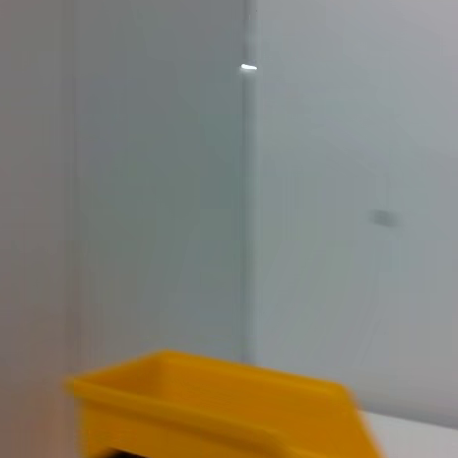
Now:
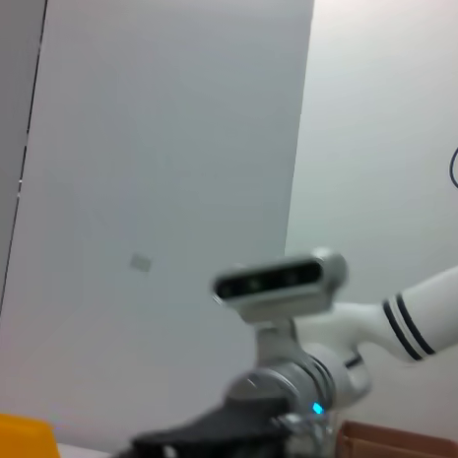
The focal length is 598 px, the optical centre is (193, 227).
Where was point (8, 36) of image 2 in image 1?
[221, 5]
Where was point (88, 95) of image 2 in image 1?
[301, 49]
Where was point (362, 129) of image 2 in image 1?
out of view
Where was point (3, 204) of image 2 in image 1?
[231, 170]
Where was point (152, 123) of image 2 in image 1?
[372, 66]
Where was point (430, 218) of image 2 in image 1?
out of view
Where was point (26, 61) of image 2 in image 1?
[238, 26]
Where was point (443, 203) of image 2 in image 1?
out of view
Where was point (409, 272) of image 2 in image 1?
out of view
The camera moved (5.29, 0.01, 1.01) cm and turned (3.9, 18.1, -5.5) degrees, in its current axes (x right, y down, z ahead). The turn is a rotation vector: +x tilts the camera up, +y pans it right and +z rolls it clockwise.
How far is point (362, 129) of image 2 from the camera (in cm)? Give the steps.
In image 1: out of view, so can't triangulate
Depth by eye ≈ 275.4 cm
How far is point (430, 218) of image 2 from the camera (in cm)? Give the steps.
In image 1: out of view, so can't triangulate
Depth by eye ≈ 271.0 cm
